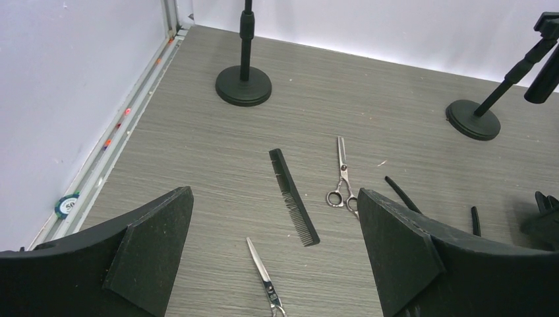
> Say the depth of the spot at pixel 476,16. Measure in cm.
63 cm.
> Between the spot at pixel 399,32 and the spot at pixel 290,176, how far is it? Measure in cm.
47 cm.
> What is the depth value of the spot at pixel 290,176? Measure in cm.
45 cm.
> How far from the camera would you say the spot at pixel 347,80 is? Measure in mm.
632 mm.
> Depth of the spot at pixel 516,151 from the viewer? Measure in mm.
569 mm.
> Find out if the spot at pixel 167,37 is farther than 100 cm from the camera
No.
